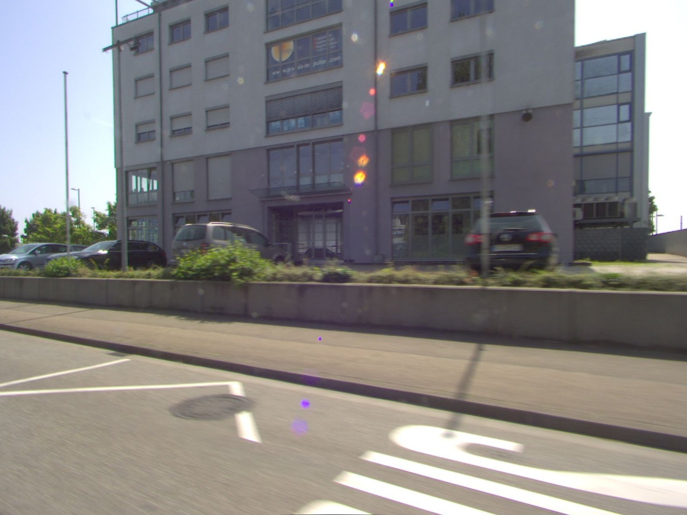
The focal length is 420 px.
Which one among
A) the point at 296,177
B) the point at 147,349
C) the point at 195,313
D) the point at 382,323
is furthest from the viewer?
the point at 296,177

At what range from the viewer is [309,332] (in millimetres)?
8274

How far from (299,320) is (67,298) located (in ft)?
31.6

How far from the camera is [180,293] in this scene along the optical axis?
11.3 m

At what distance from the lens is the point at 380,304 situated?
840cm

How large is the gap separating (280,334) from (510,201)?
48.1ft

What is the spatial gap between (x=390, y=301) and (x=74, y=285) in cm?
1136

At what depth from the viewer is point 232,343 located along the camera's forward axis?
293 inches

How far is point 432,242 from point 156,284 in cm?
1340

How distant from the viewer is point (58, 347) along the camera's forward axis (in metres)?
7.77

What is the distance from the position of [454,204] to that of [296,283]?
16087mm

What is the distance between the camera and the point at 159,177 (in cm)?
2810

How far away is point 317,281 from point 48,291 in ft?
36.3

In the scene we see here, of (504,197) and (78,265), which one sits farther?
(504,197)

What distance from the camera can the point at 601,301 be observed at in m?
6.60

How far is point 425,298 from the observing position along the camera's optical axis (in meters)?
7.95

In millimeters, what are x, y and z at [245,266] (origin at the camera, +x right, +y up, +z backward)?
(-2462, -224, -10488)

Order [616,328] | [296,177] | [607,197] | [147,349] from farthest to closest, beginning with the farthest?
[607,197] > [296,177] > [147,349] > [616,328]

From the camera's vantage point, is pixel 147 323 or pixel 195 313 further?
pixel 195 313

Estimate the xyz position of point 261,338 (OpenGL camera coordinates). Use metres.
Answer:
(-1.54, -1.46, -7.83)

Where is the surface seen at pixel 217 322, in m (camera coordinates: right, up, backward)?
(-2.88, -1.44, -9.55)

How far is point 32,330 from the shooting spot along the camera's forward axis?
9.38m

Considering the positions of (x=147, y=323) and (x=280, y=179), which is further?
(x=280, y=179)
